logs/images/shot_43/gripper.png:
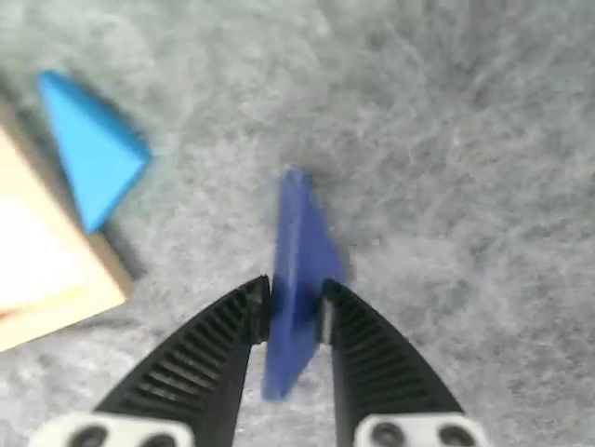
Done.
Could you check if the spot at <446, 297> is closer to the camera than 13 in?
yes
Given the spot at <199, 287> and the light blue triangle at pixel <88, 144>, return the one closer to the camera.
The light blue triangle at pixel <88, 144>, it seems.
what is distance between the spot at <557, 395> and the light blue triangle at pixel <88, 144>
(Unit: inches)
My estimate is 7.2 in.
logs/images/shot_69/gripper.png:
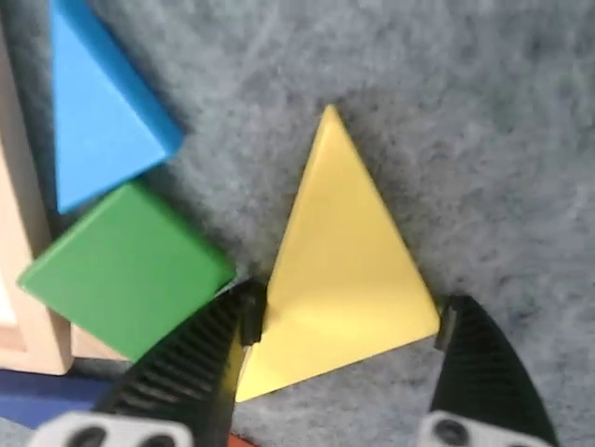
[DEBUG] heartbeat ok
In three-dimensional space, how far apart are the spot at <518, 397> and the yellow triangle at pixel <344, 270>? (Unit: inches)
Around 1.7 in.
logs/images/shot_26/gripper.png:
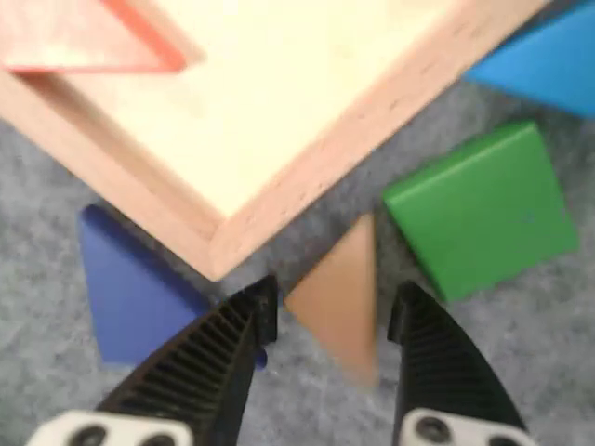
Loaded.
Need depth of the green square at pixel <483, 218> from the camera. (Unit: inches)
3.8 in, roughly.
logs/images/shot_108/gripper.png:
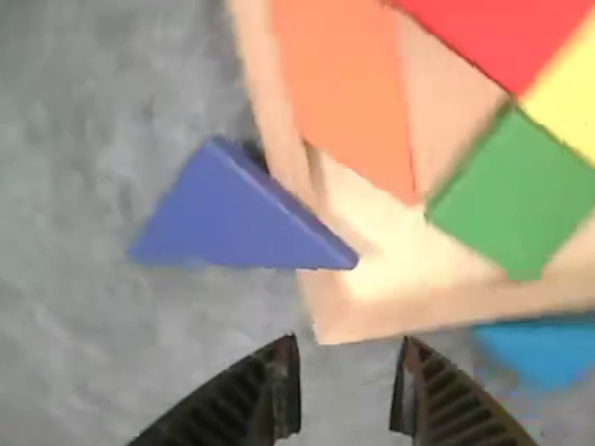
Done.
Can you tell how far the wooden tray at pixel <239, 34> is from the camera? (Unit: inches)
Approximately 6.0 in.
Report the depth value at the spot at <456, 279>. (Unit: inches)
Its depth is about 7.2 in.
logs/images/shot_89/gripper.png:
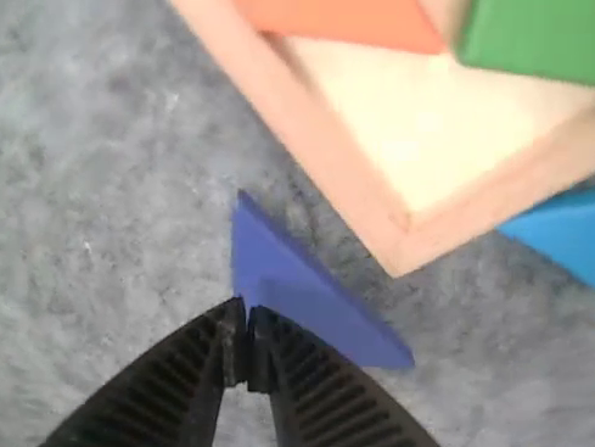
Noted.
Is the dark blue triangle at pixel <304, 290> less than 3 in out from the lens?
no
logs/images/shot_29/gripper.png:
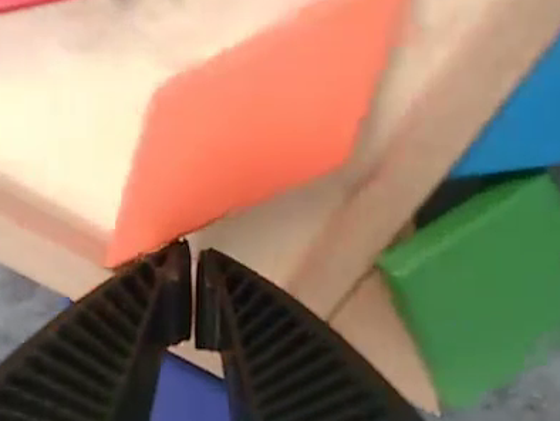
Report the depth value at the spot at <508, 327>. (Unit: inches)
It's roughly 5.3 in from the lens.
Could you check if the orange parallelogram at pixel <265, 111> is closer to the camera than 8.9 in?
yes
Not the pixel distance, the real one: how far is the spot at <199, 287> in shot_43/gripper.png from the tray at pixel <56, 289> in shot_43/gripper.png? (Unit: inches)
Close to 1.9 in.
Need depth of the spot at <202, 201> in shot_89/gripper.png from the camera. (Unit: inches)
The spot at <202, 201> in shot_89/gripper.png sits about 5.1 in away.
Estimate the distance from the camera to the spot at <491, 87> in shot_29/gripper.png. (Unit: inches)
About 4.6 in from the camera.
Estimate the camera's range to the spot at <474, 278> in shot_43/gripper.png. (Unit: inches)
The spot at <474, 278> in shot_43/gripper.png sits about 5.5 in away.
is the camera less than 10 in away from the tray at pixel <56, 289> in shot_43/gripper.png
yes
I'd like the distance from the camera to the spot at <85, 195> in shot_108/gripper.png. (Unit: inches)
Close to 7.1 in.
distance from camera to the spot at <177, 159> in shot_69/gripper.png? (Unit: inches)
The spot at <177, 159> in shot_69/gripper.png sits about 3.7 in away.
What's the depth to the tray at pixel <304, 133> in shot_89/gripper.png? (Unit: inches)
Close to 4.6 in.
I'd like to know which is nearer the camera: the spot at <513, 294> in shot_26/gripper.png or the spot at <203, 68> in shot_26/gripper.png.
That's the spot at <203, 68> in shot_26/gripper.png.
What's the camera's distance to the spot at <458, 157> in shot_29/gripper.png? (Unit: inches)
Looks like 4.7 in.
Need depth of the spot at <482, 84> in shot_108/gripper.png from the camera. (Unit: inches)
It's 6.2 in away.
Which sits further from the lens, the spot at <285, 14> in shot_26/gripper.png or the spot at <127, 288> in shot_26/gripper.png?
The spot at <127, 288> in shot_26/gripper.png is more distant.
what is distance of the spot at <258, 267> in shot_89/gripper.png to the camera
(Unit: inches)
5.2 in from the camera.
